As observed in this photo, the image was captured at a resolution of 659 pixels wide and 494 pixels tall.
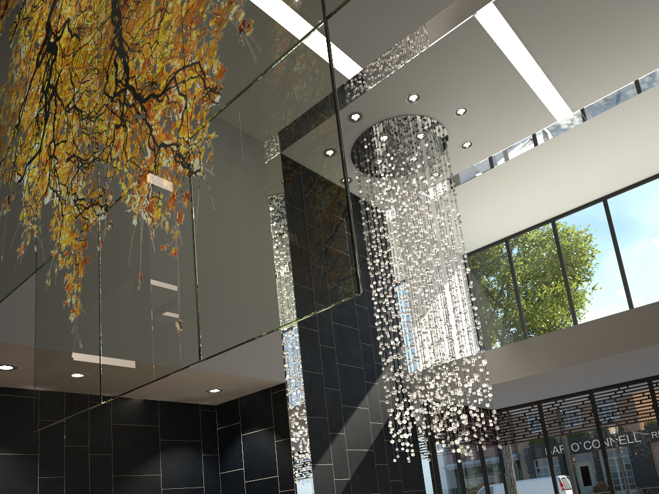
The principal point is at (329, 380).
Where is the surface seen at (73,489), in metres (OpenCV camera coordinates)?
(-2.57, 1.09, 5.55)

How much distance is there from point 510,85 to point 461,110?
63cm

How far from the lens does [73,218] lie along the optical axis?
5.74 feet

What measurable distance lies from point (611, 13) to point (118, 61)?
603cm

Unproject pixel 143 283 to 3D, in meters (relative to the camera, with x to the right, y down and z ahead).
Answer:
(-0.48, -0.25, 1.42)

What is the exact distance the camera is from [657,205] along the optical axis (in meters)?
8.74

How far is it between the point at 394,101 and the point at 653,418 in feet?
19.7

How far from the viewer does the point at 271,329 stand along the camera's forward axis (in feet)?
3.52

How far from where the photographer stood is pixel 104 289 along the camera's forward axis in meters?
1.56

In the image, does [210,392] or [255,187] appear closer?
[255,187]

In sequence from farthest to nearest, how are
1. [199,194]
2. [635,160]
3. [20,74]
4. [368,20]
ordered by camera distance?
[635,160] → [368,20] → [20,74] → [199,194]

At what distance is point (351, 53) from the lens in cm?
581

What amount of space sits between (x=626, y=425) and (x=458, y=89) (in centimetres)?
564

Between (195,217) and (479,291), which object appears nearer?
(195,217)

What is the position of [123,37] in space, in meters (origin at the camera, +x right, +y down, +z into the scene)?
(-0.61, -1.02, 1.65)

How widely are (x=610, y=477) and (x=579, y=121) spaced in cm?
528

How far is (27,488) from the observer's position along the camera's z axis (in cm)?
524

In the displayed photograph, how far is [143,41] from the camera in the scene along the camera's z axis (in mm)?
1560

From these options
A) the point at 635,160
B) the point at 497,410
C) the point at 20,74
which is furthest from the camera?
the point at 497,410

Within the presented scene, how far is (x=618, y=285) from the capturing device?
9000mm

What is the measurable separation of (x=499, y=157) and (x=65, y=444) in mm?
6743

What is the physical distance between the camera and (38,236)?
1933mm

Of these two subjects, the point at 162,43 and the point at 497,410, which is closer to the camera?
the point at 162,43
